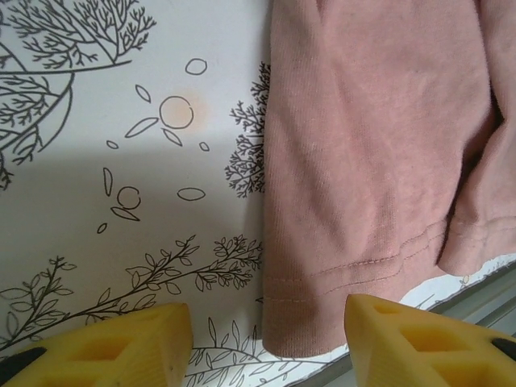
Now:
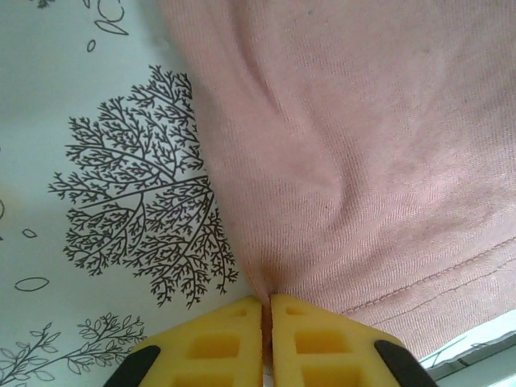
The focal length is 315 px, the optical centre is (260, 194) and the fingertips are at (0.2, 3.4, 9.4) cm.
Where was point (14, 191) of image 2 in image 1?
[205, 106]
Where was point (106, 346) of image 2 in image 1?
[230, 266]
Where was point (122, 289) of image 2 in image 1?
[255, 214]
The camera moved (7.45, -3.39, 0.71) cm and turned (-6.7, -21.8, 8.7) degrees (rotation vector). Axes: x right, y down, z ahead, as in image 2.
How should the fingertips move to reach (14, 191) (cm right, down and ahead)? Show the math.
In image 1: (205, 106)
Lens distortion: small
With the camera's turn undone = (205, 106) rotated by (6.7, 21.8, -8.7) degrees = (310, 65)
Disparity in x = 310 - 14 = 296 px
Pixels from centre = 310 - 260 = 50 px
Depth = (focal length * move right - pixels from centre * move ahead) / disparity = (315 * 7.45 - 50 * 0.71) / 296 = (2346.75 - 35.5) / 296 = 2311.25 / 296 = 7.8 cm
Right of the camera = (x - centre x) * depth / focal length = (14 - 260) * 7.8 / 315 = -6.1 cm
Down from the camera = (y - centre y) * depth / focal length = (191 - 194) * 7.8 / 315 = -0.1 cm
Offset = (right, down, depth) - fingertips = (-6.1, -0.1, 7.8) - (0.2, 3.4, 9.4) = (-6.3, -3.5, -1.6) cm
Would closing now pinch that exact spot? no
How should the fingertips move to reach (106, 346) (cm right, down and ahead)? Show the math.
In image 1: (230, 266)
Lens distortion: small
With the camera's turn undone = (230, 266) rotated by (6.7, 21.8, -8.7) degrees = (360, 224)
Disparity in x = 360 - 106 = 254 px
Pixels from centre = 360 - 260 = 100 px
Depth = (focal length * move right - pixels from centre * move ahead) / disparity = (315 * 7.45 - 100 * 0.71) / 254 = (2346.75 - 71) / 254 = 2275.75 / 254 = 9.0 cm
Right of the camera = (x - centre x) * depth / focal length = (106 - 260) * 9.0 / 315 = -4.4 cm
Down from the camera = (y - centre y) * depth / focal length = (346 - 194) * 9.0 / 315 = 4.3 cm
Offset = (right, down, depth) - fingertips = (-4.4, 4.3, 9.0) - (0.2, 3.4, 9.4) = (-4.6, 0.9, -0.4) cm
Would closing now pinch that exact spot? maybe
